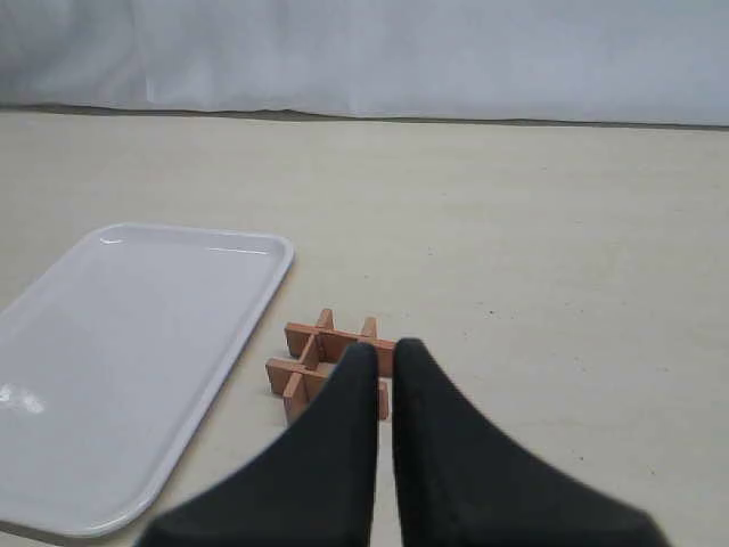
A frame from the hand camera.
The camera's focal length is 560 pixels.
**Question:** How distant is the white tray at x=124, y=341 from the spot at x=649, y=145, in inches? Roughly is fine.
**Answer:** 21 inches

**Question:** Quick check: how far is the spot at x=709, y=343 from the wooden puzzle at x=321, y=349, in inches? Roughly is fine.
**Answer:** 10 inches

**Question:** Work out which of the spot at x=345, y=78 and the spot at x=709, y=343 is closer to the camera.
**Answer:** The spot at x=709, y=343

**Question:** Which one is closer up, the spot at x=93, y=243 or the wooden puzzle at x=321, y=349?
**Answer:** The wooden puzzle at x=321, y=349

**Question:** i need the depth for the spot at x=482, y=303
Measure in inches. Roughly is fine.
**Answer:** 16 inches

**Question:** At what distance from the camera does the white tray at x=124, y=341 appear, in inches? Roughly is fine.
**Answer:** 15 inches

**Question:** What's the depth of the spot at x=403, y=212 in this frame, in inches? Roughly is fine.
**Answer:** 20 inches

**Question:** Can you measure the spot at x=93, y=243 to the spot at x=403, y=212, in inches? Roughly is fine.
**Answer:** 11 inches

